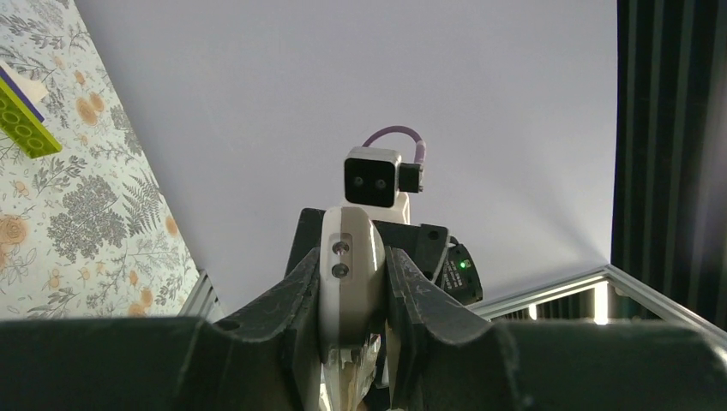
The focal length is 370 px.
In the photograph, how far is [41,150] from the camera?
406mm

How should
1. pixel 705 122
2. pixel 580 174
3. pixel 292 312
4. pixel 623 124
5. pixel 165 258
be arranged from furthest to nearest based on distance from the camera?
pixel 623 124
pixel 705 122
pixel 580 174
pixel 165 258
pixel 292 312

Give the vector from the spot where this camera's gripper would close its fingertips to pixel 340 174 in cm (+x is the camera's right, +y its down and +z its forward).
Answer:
(-4.8, -9.0, 60.3)

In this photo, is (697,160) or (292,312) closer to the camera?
(292,312)

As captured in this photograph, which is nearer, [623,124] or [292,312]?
[292,312]

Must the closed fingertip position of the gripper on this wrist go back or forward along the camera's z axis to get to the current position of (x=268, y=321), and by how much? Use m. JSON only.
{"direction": "back", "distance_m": 0.074}

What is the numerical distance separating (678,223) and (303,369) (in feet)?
8.646

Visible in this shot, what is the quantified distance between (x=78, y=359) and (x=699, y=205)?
2.575 meters

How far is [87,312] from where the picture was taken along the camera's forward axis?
42.6 centimetres

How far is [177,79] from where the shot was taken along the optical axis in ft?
2.156

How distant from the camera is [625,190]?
7.584 feet

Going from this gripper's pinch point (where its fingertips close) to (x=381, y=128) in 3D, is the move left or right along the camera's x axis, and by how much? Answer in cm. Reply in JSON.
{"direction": "right", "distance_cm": 3.4}

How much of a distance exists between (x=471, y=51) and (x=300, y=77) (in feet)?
1.085

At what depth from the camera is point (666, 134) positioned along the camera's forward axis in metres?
1.958

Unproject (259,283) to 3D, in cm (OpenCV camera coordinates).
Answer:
(-23.3, 16.4, 80.9)

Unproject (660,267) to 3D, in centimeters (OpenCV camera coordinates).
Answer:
(179.8, 35.4, 221.8)

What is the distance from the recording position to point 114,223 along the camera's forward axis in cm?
52.1

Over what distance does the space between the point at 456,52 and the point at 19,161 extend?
26.56 inches

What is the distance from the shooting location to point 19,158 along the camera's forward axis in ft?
1.286

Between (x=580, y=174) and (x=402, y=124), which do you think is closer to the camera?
(x=402, y=124)

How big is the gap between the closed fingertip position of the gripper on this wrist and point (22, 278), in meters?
0.396

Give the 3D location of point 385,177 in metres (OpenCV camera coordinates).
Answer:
(0.015, -0.024, 0.283)

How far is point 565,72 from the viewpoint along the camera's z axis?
2.418 ft

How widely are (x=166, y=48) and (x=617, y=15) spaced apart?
852 millimetres

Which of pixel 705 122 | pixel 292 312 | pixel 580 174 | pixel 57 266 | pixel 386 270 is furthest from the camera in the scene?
pixel 705 122

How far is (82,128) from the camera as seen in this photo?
0.509 metres

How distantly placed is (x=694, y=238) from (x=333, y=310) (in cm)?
258.2
